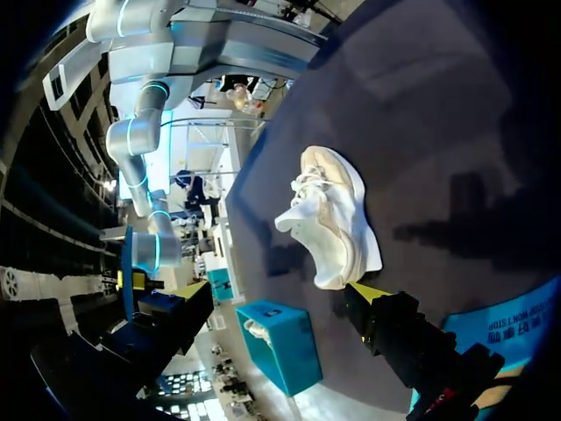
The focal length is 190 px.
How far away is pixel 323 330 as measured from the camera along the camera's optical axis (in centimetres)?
44.5

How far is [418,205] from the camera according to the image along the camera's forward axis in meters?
0.227

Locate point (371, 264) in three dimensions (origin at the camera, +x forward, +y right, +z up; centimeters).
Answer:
(28.5, 16.0, -8.6)

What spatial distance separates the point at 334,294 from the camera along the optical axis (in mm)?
406

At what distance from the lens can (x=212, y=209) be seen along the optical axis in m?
3.980

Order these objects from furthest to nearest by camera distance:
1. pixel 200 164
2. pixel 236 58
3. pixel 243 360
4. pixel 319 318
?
pixel 243 360 > pixel 200 164 > pixel 236 58 > pixel 319 318

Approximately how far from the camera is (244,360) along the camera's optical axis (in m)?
4.754

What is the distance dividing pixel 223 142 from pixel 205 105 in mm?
843

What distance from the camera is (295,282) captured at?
550mm

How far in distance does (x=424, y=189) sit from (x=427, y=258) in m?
0.107

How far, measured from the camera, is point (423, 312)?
8.22 inches

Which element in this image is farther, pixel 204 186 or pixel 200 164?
pixel 200 164

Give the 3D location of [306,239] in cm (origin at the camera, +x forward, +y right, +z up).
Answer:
(33.1, 5.0, -4.4)

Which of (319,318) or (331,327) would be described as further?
(319,318)

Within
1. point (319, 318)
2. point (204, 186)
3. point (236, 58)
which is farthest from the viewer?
point (204, 186)

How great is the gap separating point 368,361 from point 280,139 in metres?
0.676

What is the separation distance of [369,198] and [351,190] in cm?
4.2

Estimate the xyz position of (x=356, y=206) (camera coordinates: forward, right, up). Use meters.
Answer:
(0.302, 0.134, 0.014)

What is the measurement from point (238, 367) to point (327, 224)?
860.1 centimetres

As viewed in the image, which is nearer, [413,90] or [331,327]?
[413,90]

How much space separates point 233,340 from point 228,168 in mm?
5852

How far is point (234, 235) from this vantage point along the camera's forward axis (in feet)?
3.575

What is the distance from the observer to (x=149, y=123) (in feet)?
1.309
